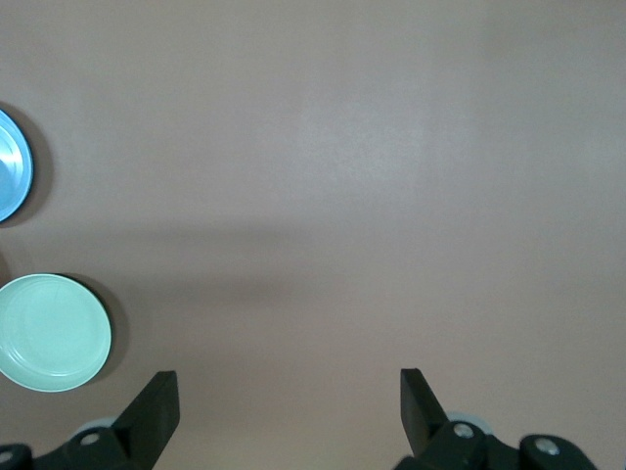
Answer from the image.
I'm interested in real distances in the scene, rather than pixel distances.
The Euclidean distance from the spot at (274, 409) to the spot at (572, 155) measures 65.8 cm.
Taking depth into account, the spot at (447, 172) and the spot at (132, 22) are 53.4 cm apart.
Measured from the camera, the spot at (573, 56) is 58.3 cm away.
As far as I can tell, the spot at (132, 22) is 56.0 cm from the camera.
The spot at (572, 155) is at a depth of 60.7 cm.
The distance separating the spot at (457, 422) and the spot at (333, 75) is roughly 55.9 cm.
